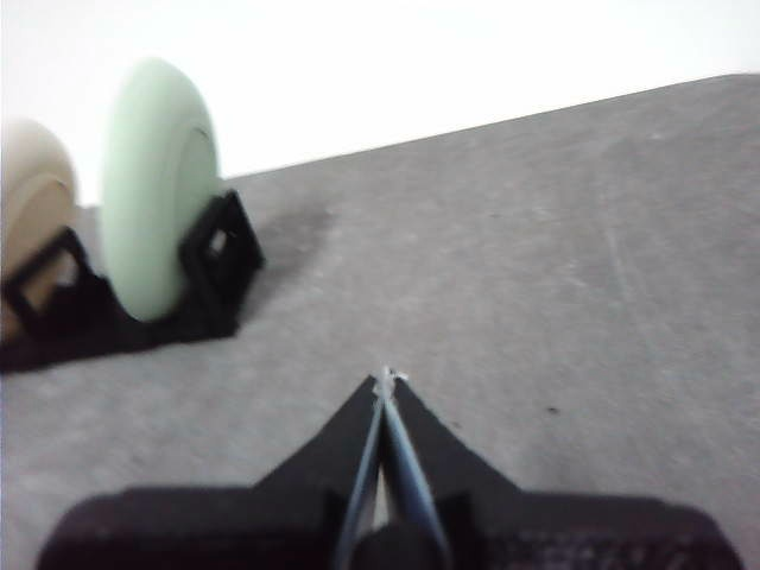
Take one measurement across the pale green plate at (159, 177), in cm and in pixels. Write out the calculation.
Physical size ≈ 18.2 cm
Edges: (149, 319), (172, 66)
Apparent size = sqrt((172 - 149)^2 + (319 - 66)^2) = 254 px
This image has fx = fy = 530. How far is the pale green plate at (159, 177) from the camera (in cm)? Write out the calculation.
Depth = focal length * physical size / apparent size = 530 * 18.2 / 254 = 38.0 cm
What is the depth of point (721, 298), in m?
0.333
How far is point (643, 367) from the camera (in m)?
0.299
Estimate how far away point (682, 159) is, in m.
0.503
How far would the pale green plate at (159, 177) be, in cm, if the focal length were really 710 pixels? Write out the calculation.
Depth = focal length * physical size / apparent size = 710 * 18.2 / 254 = 50.9 cm
